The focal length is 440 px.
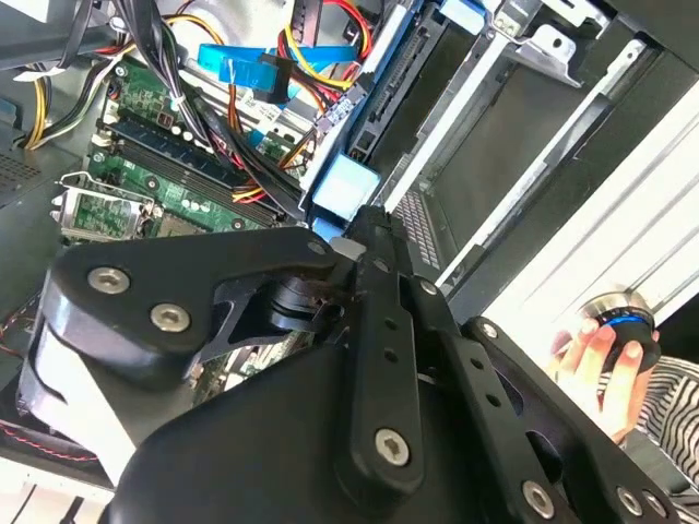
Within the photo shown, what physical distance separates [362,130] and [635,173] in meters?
0.284

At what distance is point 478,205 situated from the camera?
258mm

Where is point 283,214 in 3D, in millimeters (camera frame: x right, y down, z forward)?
(-51, -36, 344)

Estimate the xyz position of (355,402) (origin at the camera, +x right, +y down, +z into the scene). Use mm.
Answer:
(1, 22, 67)

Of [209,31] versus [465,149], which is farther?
[465,149]

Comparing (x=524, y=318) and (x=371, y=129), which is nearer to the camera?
(x=371, y=129)

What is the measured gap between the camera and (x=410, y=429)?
0.221ft

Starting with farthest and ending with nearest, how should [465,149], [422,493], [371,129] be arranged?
1. [465,149]
2. [371,129]
3. [422,493]

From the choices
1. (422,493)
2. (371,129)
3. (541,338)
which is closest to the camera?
(422,493)

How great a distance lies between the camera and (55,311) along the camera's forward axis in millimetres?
65

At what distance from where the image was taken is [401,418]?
0.068m

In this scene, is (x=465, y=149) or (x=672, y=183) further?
(x=672, y=183)

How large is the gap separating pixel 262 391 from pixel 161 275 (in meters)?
0.028

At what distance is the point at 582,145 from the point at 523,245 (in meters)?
0.046

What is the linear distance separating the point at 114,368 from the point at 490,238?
16.3 centimetres

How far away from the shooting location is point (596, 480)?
0.080 metres

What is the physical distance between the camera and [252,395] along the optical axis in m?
0.069

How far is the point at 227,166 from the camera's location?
29.6 centimetres

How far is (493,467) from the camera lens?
0.068m

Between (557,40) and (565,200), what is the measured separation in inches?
2.40

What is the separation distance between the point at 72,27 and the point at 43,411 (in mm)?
230

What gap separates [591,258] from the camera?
1.296 feet

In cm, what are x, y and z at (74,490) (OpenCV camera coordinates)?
(-19.4, 16.5, 30.5)
